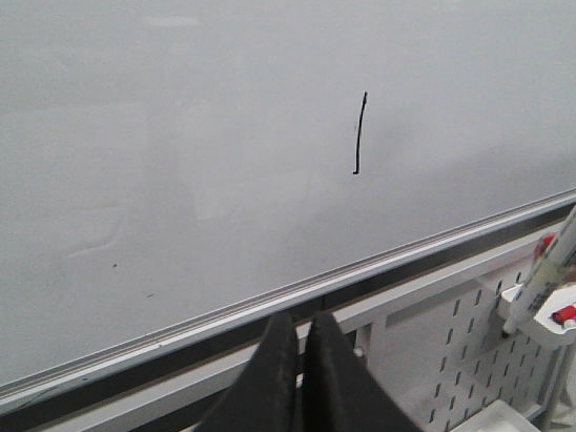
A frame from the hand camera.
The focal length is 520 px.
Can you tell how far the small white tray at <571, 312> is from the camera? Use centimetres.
Close to 63.6 cm.
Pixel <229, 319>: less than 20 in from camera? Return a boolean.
true
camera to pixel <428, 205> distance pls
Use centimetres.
It's about 48.1 cm away.
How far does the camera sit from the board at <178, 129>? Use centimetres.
It's roughly 31.0 cm from the lens.
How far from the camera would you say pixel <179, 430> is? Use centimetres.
I'd say 42.1 cm.
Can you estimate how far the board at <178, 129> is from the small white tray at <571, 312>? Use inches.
That's roughly 21.8 in.
